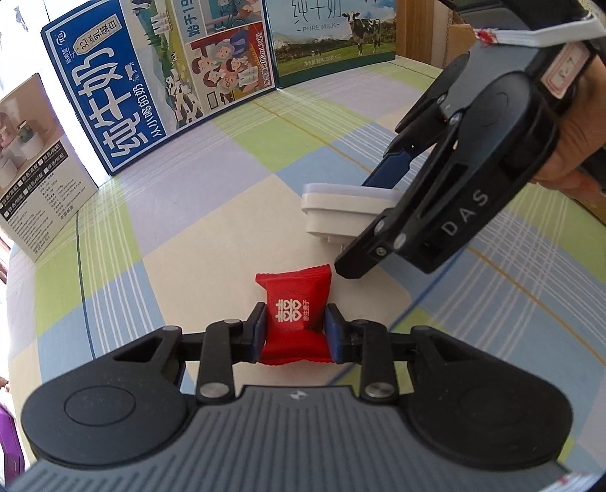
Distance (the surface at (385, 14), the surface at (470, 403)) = 57.6 cm.
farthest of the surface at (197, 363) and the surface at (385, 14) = The surface at (385, 14).
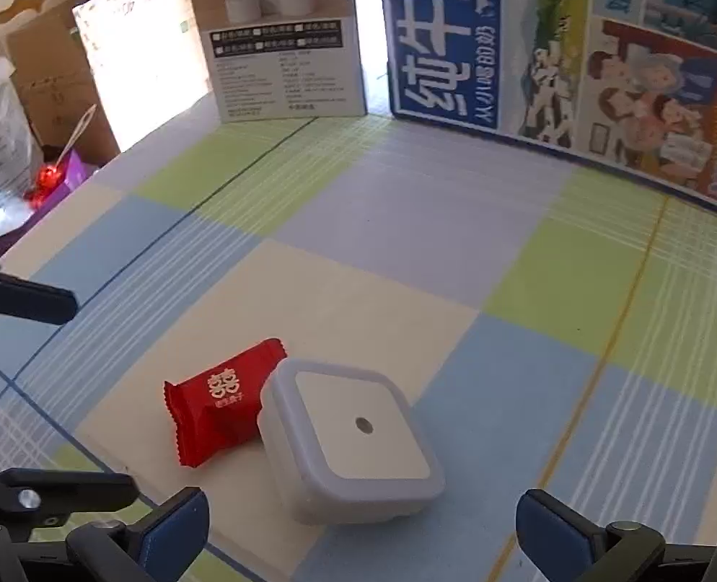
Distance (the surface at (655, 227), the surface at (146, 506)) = 34.5 cm.
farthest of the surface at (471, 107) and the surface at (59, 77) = The surface at (59, 77).
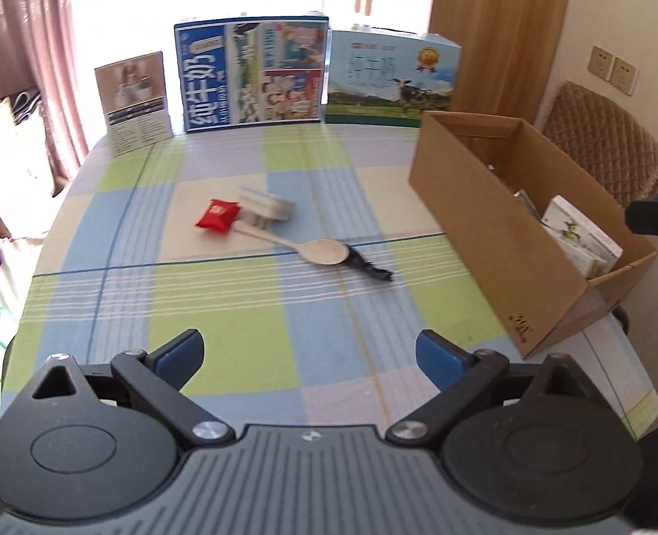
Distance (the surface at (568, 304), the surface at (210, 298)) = 36.8 cm.
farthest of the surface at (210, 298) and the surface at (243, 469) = The surface at (210, 298).
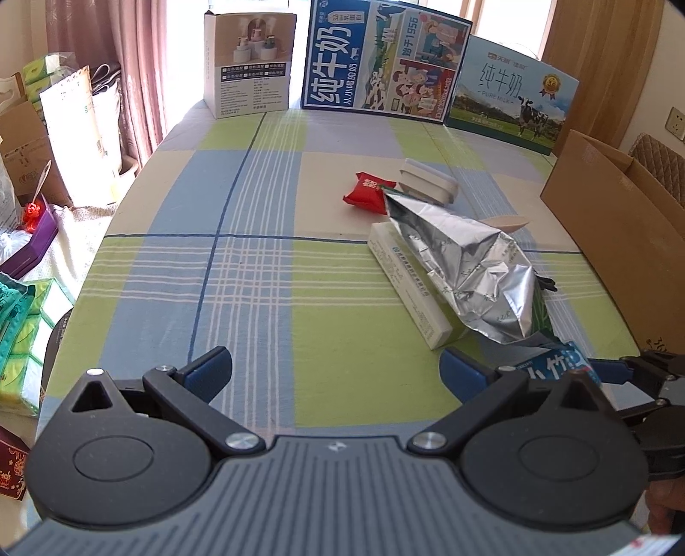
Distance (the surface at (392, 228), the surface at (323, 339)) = 12.0 cm.
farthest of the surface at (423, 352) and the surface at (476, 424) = The surface at (423, 352).
